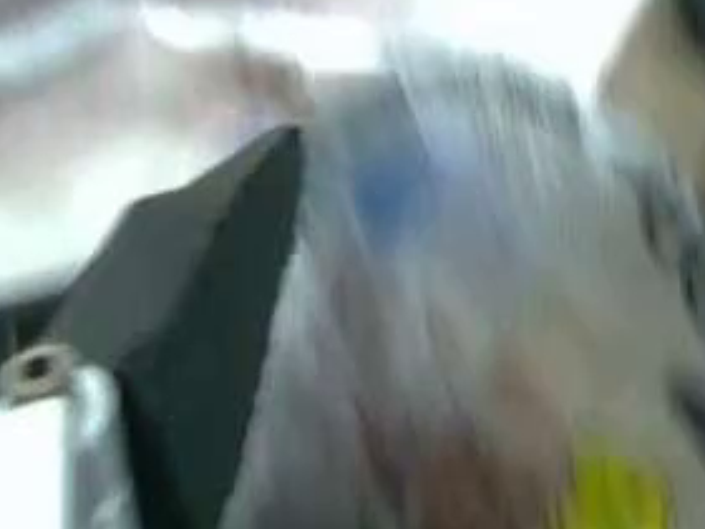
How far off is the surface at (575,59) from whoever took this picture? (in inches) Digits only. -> 28.7
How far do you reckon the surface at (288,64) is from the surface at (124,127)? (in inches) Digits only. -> 3.8
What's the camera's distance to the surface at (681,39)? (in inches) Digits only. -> 42.8
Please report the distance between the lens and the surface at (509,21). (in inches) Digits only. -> 25.3
